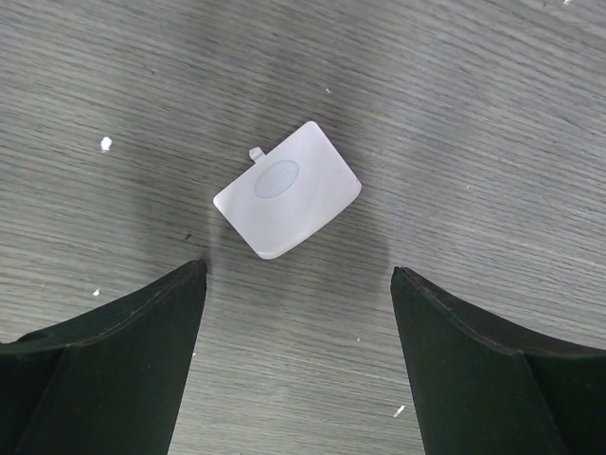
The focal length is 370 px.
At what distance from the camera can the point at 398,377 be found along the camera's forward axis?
0.185m

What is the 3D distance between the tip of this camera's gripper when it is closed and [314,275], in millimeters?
13

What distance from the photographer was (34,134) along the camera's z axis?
0.420ft

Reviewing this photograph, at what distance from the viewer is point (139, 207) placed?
0.462 feet

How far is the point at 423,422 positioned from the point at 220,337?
0.303 feet

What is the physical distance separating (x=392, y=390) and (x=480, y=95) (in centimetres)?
14.3

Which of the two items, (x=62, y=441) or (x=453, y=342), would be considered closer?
(x=62, y=441)

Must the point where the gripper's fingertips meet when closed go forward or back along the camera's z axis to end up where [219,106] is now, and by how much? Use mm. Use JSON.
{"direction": "back", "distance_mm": 18}

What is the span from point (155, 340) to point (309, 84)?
0.097 m

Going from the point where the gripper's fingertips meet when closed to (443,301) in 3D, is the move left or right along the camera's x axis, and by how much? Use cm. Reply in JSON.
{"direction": "right", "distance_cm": 4.1}

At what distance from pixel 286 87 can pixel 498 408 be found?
11.3 cm

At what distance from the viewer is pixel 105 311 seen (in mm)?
92

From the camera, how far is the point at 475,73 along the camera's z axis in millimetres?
136

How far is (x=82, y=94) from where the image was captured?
125 mm

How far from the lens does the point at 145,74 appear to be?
0.410ft

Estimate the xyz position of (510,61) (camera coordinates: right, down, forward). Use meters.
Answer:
(0.076, -0.061, 0.136)

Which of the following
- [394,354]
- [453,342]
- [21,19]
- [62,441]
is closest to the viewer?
[62,441]

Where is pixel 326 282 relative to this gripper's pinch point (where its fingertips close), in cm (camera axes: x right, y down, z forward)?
(1.2, 0.6, 1.2)

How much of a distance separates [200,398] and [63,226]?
0.099 metres

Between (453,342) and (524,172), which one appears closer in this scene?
(453,342)

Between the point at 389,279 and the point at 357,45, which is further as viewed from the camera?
the point at 389,279

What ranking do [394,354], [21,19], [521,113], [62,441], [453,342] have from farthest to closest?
[394,354]
[521,113]
[21,19]
[453,342]
[62,441]

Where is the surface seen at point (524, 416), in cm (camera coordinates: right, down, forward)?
(3.8, 3.2, 6.3)

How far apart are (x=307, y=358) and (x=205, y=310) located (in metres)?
0.053

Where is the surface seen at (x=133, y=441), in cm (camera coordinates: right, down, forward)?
(-4.2, 5.2, 9.0)

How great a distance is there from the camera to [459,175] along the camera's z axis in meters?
0.150

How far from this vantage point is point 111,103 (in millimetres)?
127
